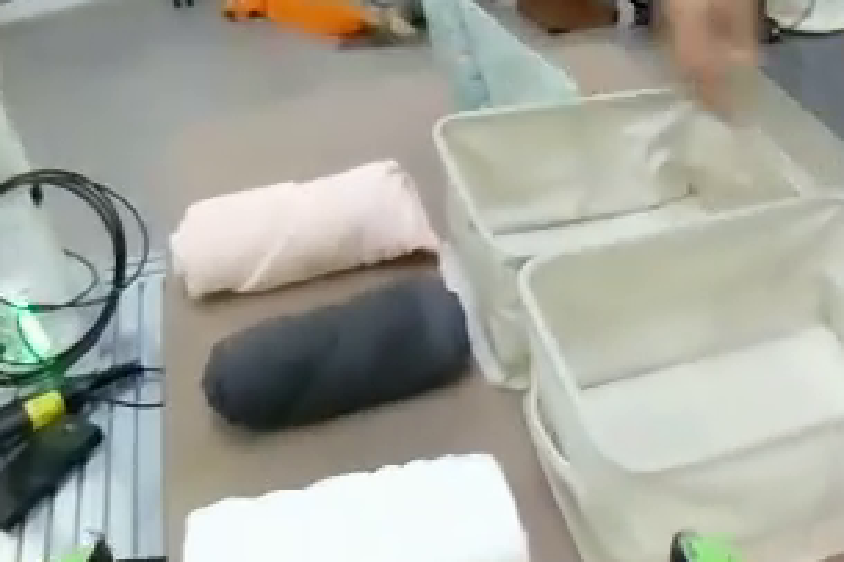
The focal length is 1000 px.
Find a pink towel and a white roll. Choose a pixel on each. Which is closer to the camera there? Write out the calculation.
Pink towel: at (272, 236), depth ≈ 93.4 cm
White roll: at (344, 549), depth ≈ 60.3 cm
Comparison: 60.3 < 93.4
Closer to the camera: white roll
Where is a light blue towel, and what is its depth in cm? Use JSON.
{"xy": [493, 65], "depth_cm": 107.2}
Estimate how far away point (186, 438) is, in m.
0.793
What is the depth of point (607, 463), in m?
0.544
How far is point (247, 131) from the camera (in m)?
1.221
